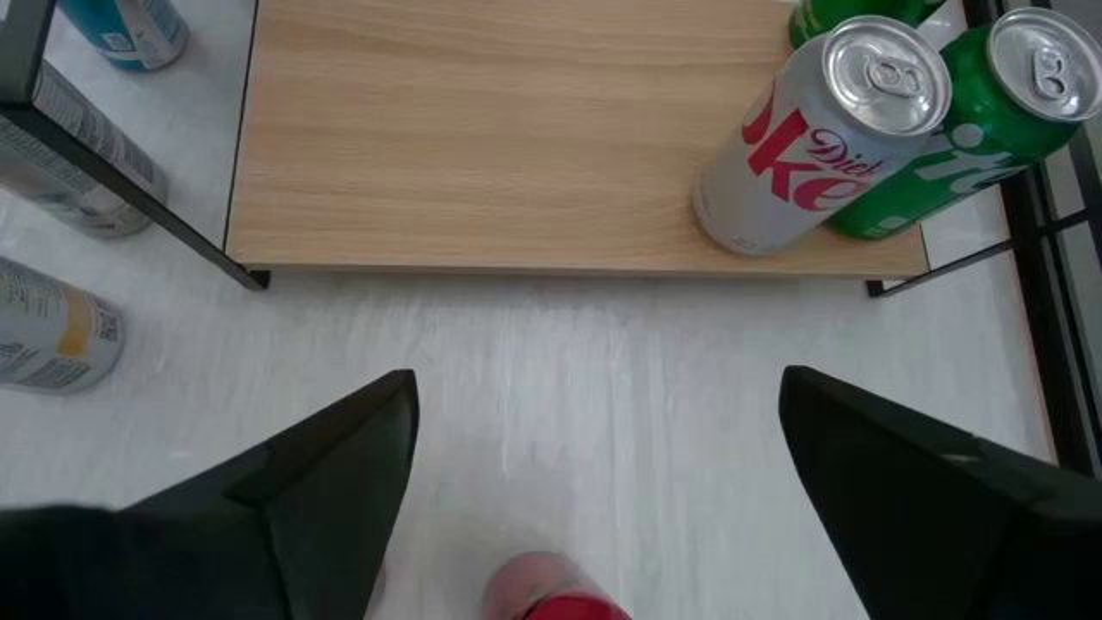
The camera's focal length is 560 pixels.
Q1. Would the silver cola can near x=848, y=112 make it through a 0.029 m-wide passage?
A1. no

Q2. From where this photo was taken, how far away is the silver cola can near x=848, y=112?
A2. 0.208 m

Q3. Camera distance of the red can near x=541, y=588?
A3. 0.223 m

